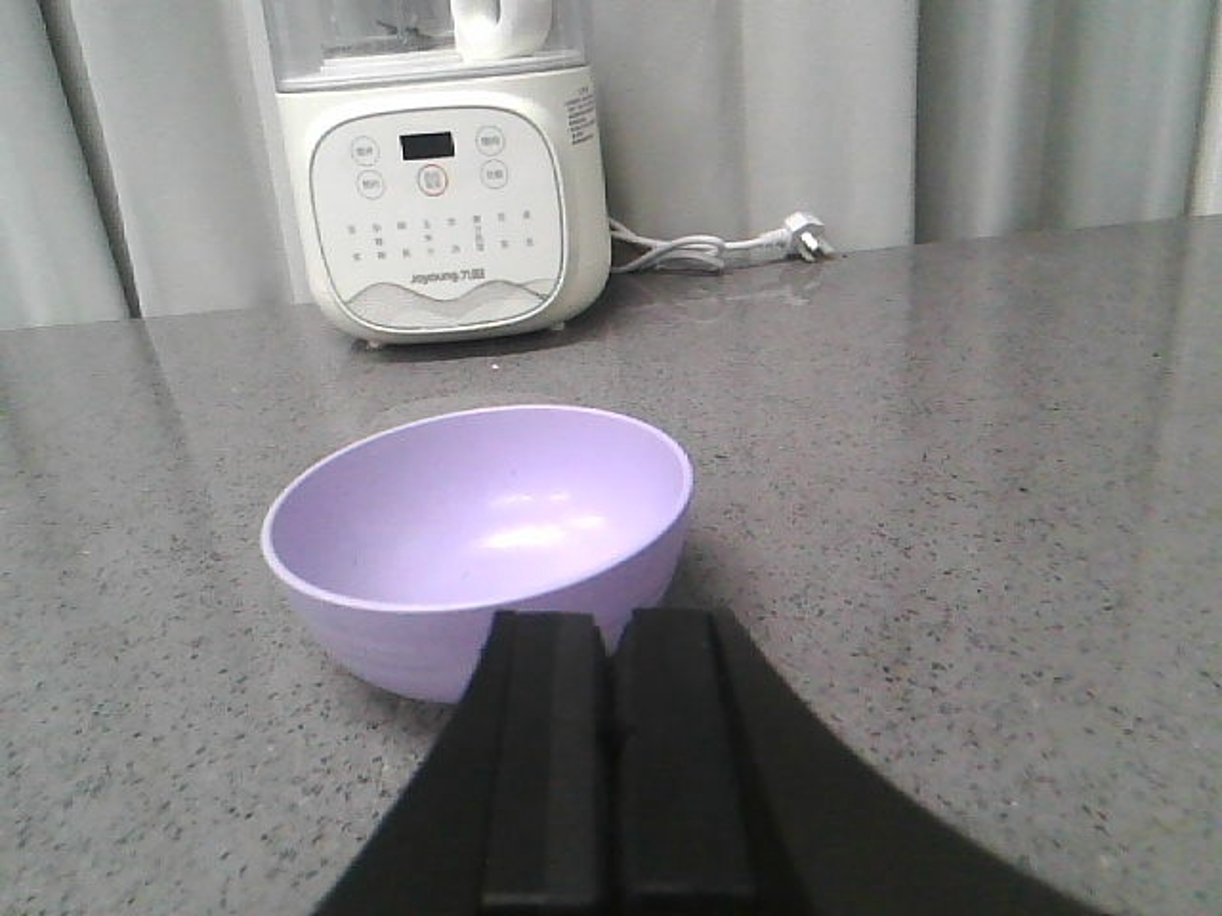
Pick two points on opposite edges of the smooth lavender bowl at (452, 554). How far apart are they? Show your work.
Physical span ≈ 12.3 cm
Opposite edges: (294, 608), (692, 473)
Apparent span = √((692 − 294)² + (608 − 473)²) = 420 px
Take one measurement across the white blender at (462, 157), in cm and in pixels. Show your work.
Physical span ≈ 18.9 cm
Opposite edges: (290, 178), (598, 142)
Apparent span = √((598 − 290)² + (178 − 142)²) = 310 px
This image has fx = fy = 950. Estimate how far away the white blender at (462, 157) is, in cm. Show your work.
Distance = focal length × physical span / apparent span = 950 × 18.9 / 310 = 57.9 cm
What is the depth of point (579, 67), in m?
0.586
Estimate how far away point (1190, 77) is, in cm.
74.6
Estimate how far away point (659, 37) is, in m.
0.715
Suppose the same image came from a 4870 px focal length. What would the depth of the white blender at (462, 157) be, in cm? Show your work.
Distance = focal length × physical span / apparent span = 4870 × 18.9 / 310 = 296.9 cm
